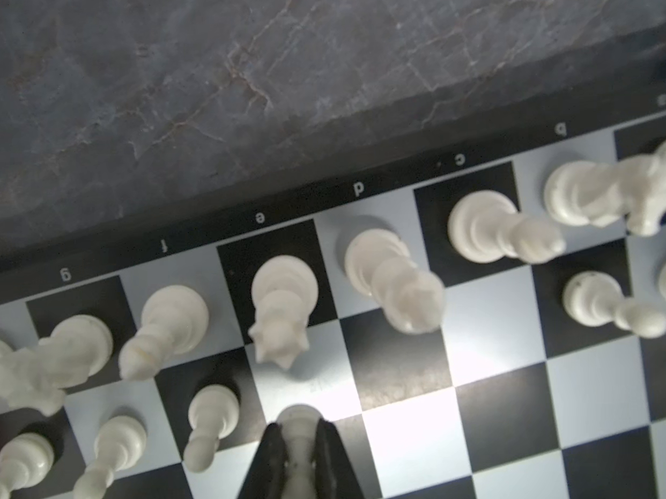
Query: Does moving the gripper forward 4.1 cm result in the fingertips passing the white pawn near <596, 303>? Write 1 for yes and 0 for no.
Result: 1
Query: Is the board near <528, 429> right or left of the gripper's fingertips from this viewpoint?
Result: right
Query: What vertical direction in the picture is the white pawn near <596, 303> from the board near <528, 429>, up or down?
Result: up
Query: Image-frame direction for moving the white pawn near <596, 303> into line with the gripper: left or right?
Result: left
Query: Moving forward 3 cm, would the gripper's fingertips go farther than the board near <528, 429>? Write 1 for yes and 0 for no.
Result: 1
